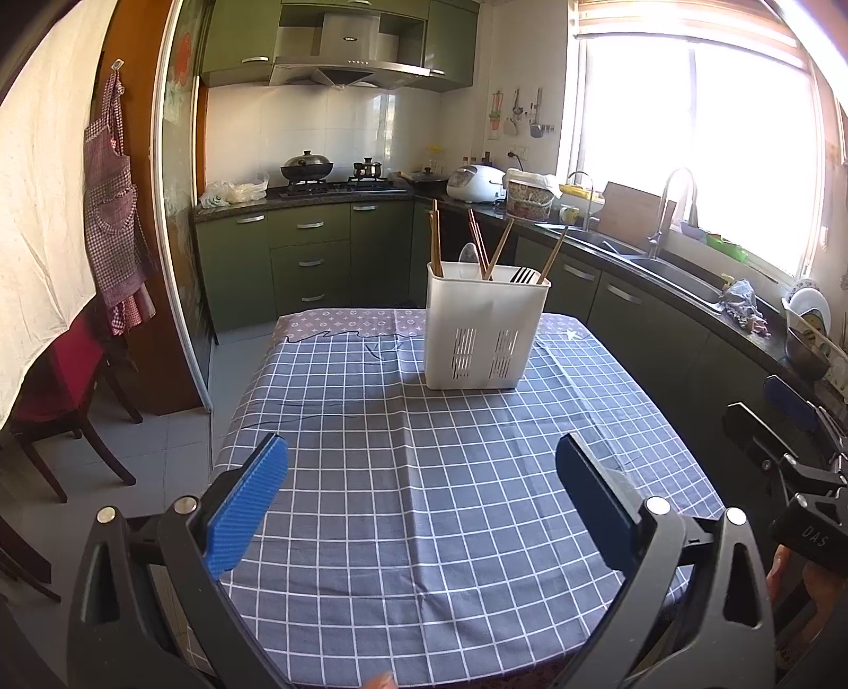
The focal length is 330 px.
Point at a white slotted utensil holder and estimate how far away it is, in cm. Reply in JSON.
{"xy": [481, 326], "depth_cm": 38.2}
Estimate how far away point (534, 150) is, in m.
1.577
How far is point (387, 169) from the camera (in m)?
2.151
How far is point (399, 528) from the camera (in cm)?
26.1
